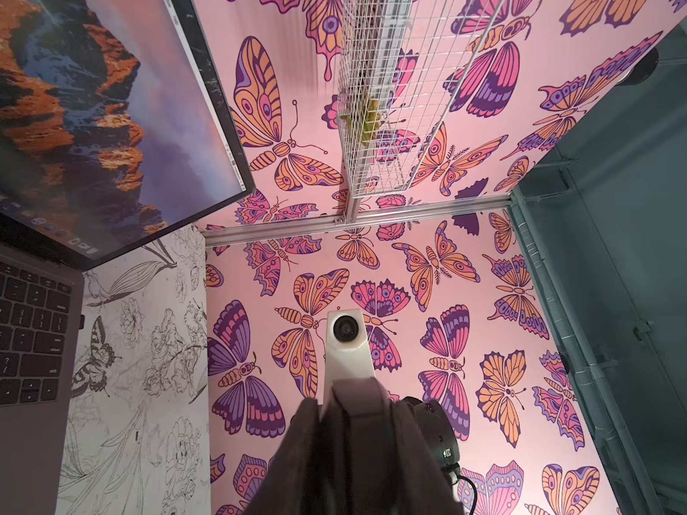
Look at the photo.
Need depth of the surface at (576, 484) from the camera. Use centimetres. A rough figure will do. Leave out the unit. 68
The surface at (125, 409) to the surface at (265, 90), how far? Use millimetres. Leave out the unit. 455
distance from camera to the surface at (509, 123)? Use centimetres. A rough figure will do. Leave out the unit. 61
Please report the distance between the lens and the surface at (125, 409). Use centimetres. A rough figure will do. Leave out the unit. 38
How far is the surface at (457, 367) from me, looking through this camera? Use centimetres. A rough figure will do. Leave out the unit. 75
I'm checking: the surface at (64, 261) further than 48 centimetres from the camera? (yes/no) no
